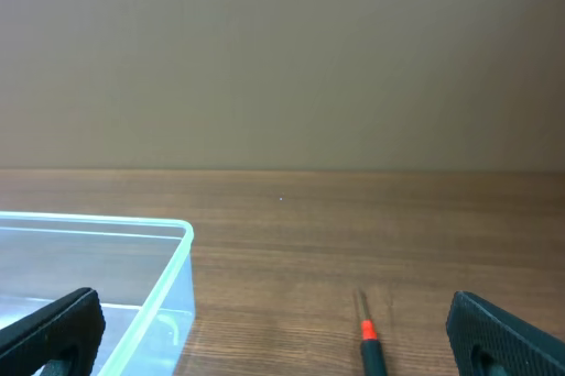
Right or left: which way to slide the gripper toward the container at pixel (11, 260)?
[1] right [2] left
[2]
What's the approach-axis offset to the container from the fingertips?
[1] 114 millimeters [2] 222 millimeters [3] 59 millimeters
[2]
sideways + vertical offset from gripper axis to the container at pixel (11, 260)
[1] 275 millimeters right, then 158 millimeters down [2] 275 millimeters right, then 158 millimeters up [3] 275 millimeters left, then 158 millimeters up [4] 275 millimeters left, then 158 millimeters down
[4]
